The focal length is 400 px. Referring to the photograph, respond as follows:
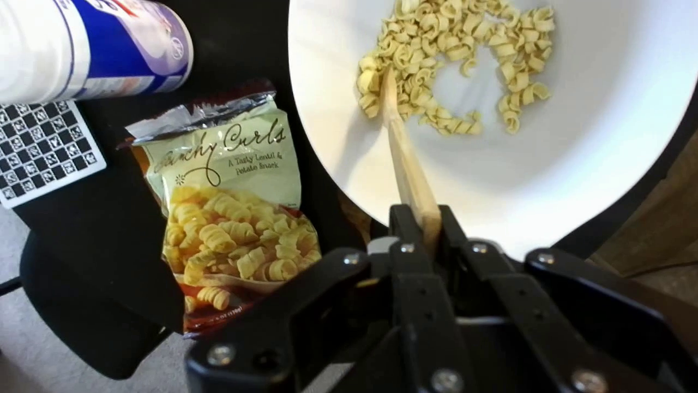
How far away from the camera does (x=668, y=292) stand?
1161mm

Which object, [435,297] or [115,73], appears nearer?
[435,297]

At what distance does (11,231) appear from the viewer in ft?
5.867

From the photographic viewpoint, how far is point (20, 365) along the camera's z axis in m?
2.102

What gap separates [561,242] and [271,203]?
0.347 metres

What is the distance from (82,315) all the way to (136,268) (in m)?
0.706

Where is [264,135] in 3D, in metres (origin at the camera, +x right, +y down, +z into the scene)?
(-0.102, -0.072, 0.468)

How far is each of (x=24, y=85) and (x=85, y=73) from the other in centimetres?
4.8

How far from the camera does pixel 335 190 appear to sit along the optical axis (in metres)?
0.510

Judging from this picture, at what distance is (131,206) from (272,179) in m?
0.257

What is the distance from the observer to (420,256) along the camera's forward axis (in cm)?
12.3

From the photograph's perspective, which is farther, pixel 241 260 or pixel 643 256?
pixel 643 256

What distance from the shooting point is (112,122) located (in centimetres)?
55.9

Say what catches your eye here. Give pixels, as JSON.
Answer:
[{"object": "wooden utensil", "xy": [407, 158]}]

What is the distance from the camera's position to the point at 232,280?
52.9 cm

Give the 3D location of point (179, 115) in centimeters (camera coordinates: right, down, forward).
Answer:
(-21.3, -10.2, 49.6)

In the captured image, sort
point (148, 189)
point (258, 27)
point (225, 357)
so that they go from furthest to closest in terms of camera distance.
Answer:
point (148, 189), point (258, 27), point (225, 357)

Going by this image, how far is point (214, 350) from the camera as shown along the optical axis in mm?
85
